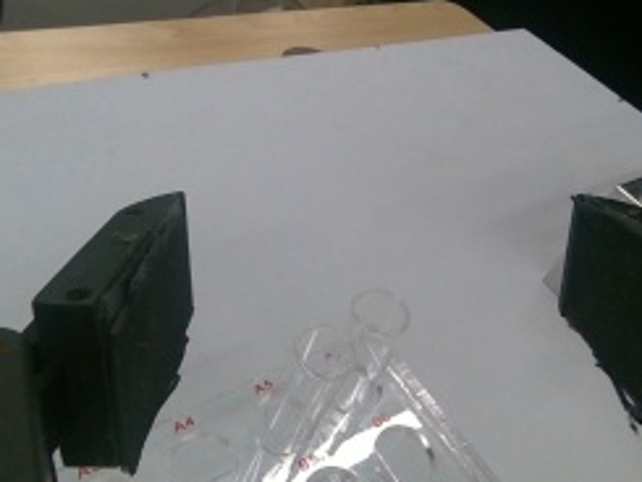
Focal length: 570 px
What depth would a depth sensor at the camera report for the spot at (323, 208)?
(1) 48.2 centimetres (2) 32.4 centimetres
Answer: (2) 32.4 centimetres
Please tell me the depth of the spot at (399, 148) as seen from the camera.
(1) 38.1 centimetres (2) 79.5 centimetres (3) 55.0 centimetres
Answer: (1) 38.1 centimetres
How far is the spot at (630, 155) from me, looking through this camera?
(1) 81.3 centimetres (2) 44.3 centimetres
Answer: (2) 44.3 centimetres
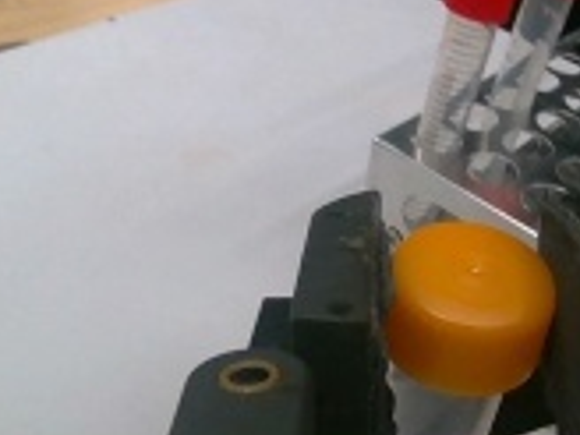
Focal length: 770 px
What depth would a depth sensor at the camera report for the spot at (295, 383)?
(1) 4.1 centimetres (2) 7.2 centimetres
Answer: (2) 7.2 centimetres
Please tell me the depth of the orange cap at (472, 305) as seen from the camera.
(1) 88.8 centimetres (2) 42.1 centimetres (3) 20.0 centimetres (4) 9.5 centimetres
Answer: (4) 9.5 centimetres
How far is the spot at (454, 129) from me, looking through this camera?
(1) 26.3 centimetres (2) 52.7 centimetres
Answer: (1) 26.3 centimetres
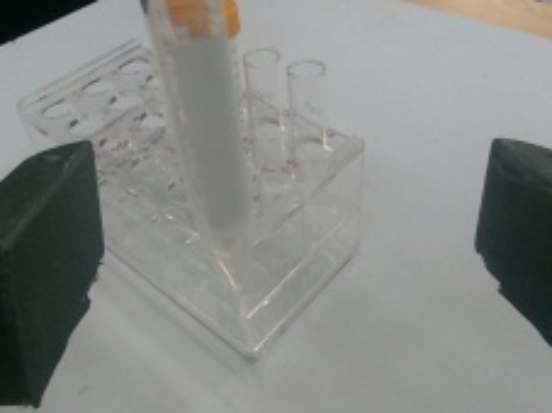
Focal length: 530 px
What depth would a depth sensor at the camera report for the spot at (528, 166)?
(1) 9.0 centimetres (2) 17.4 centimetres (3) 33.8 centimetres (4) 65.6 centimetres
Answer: (1) 9.0 centimetres
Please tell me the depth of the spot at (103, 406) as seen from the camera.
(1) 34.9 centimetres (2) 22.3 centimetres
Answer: (2) 22.3 centimetres
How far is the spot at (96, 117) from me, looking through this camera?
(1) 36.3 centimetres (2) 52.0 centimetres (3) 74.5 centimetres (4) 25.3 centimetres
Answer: (4) 25.3 centimetres
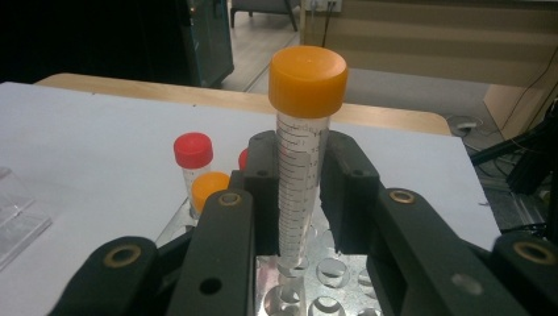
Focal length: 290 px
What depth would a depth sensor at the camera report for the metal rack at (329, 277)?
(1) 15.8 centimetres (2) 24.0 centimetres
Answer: (1) 15.8 centimetres
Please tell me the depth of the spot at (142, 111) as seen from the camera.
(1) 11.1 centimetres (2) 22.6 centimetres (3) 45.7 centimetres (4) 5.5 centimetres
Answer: (3) 45.7 centimetres
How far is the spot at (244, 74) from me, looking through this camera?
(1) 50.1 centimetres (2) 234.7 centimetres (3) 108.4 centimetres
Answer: (2) 234.7 centimetres
